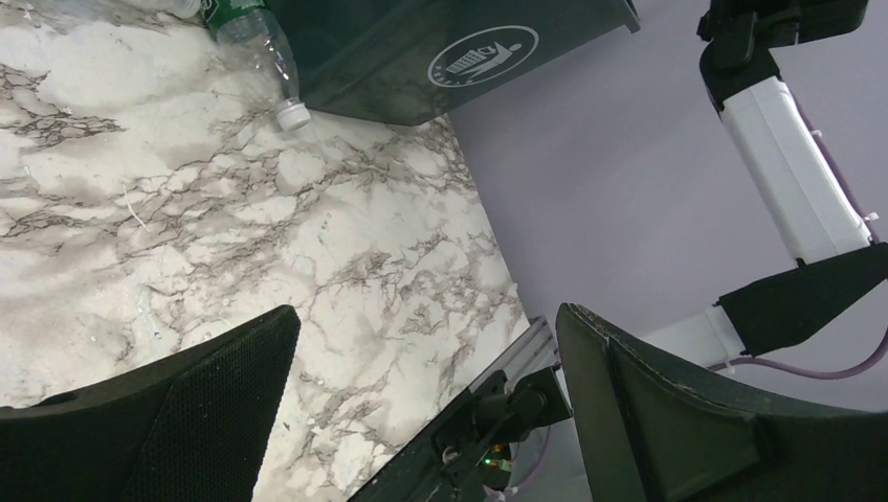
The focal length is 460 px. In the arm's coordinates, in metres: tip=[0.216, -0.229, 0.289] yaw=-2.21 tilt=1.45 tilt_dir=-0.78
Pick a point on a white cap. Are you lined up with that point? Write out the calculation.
White cap: at (291, 112)
Spot straight below the gripper: (115, 413)
Gap right in the image ~ 0.055 m
Gap up in the image ~ 0.304 m
Image right, in the arm's axes = (cos(yaw), sin(yaw)) = (cos(-2.21), sin(-2.21)) = (-0.597, -0.803)
Image up, in the arm's axes = (-sin(yaw), cos(yaw)) = (0.803, -0.597)
Move = gap right * image right + gap up * image up = 0.055 * (-0.597, -0.803) + 0.304 * (0.803, -0.597) = (0.211, -0.226) m
Goal = tip + move = (0.216, -0.229) + (0.211, -0.226) = (0.427, -0.455) m
Distance to move = sqrt(0.211**2 + (-0.226)**2) = 0.309 m
Lined up (within 0.02 m)? 0.309 >= 0.02, so no
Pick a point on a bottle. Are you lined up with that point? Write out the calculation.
Bottle: at (242, 23)
Spot straight below the gripper: (115, 413)
Gap right in the image ~ -0.017 m (as if seen from straight overhead; perspective puts the point's pixel right of the landing spot)
Gap up in the image ~ 0.362 m
Image right, in the arm's axes = (cos(yaw), sin(yaw)) = (cos(-2.21), sin(-2.21)) = (-0.597, -0.803)
Image up, in the arm's axes = (-sin(yaw), cos(yaw)) = (0.803, -0.597)
Move = gap right * image right + gap up * image up = -0.017 * (-0.597, -0.803) + 0.362 * (0.803, -0.597) = (0.301, -0.202) m
Goal = tip + move = (0.216, -0.229) + (0.301, -0.202) = (0.517, -0.431) m
Distance to move = sqrt(0.301**2 + (-0.202)**2) = 0.362 m
Lined up (within 0.02 m)? 0.362 >= 0.02, so no
